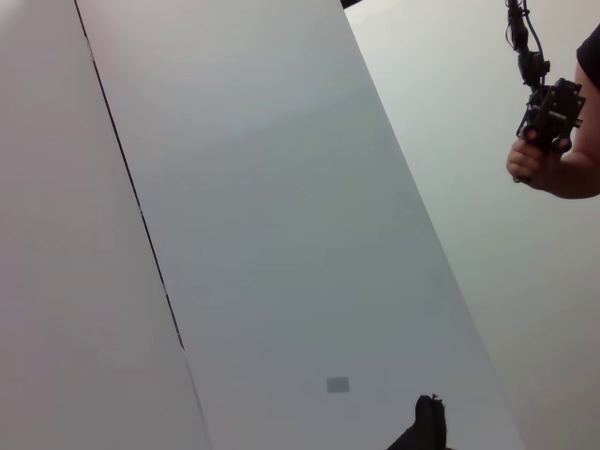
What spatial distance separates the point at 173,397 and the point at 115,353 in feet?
0.414

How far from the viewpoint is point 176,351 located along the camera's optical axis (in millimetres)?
832

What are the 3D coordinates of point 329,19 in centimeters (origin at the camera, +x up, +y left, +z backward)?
(32.0, -5.4, -88.0)

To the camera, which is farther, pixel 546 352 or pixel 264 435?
pixel 546 352

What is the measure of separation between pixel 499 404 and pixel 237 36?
0.660 meters

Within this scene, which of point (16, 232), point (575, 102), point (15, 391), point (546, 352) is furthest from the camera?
point (546, 352)

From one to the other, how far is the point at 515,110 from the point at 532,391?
0.879 metres

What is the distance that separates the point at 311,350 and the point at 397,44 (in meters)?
1.488

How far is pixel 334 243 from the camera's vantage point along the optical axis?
0.821 m

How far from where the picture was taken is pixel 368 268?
805mm

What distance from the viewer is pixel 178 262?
870mm

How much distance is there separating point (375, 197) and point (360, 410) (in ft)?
0.969

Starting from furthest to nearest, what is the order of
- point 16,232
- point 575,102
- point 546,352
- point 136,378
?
point 546,352, point 575,102, point 136,378, point 16,232

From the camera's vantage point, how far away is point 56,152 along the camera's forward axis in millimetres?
749

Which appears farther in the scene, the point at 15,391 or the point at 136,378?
the point at 136,378

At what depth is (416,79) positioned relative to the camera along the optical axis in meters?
1.958

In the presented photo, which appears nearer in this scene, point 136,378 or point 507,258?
point 136,378

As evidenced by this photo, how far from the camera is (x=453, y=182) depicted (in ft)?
6.105

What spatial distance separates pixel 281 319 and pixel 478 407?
0.938ft

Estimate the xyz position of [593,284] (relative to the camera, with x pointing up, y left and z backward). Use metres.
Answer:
(-0.166, -0.877, -1.689)

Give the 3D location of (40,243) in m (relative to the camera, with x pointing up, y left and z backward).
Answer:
(-0.017, 0.282, -0.643)

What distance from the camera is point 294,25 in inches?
35.03

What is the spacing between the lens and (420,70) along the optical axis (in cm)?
195.9
